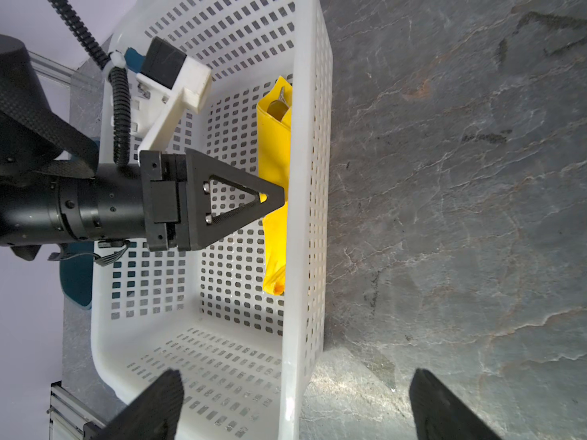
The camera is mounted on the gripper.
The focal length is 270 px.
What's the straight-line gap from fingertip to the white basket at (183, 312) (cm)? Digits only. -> 27.9
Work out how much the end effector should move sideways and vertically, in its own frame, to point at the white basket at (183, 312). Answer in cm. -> left by 13.5; down by 14.7
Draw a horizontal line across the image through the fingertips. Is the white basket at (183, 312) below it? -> no
